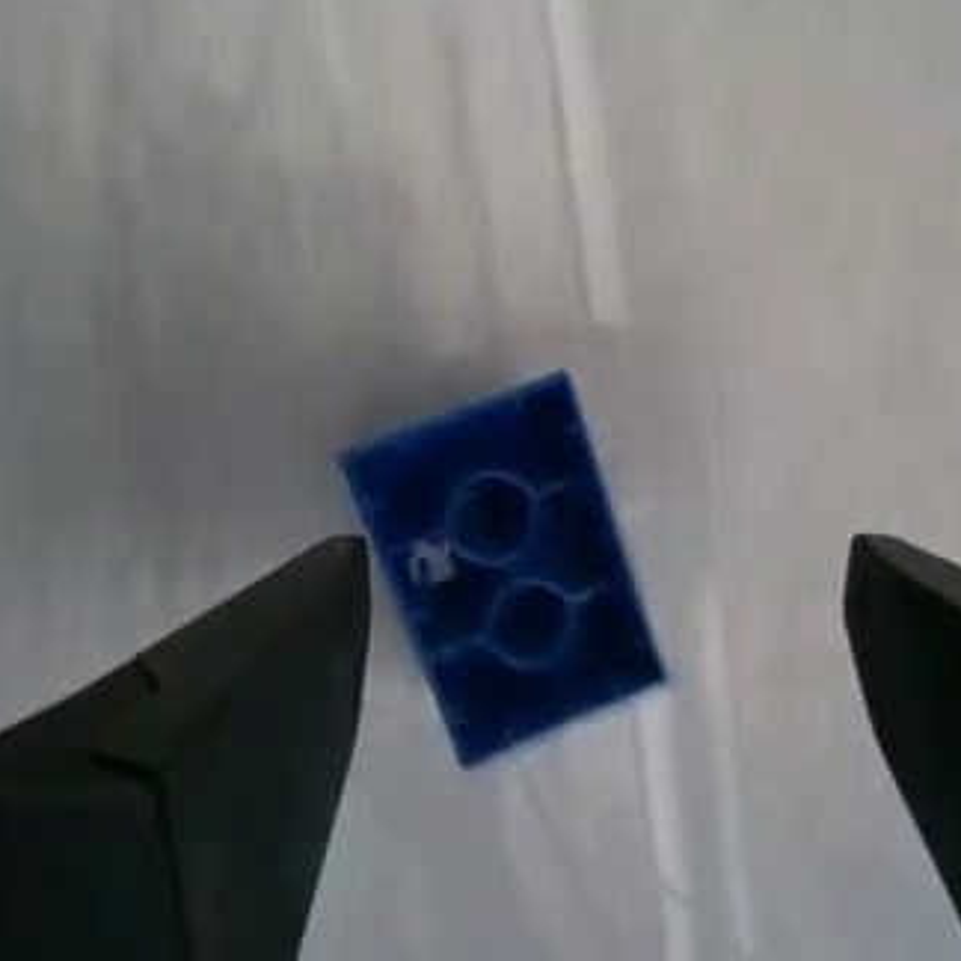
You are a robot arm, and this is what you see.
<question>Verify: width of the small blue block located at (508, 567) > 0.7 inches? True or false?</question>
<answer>true</answer>
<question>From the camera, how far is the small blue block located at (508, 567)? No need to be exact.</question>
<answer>14 centimetres</answer>
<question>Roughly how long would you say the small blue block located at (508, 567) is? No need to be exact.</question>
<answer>5 centimetres</answer>
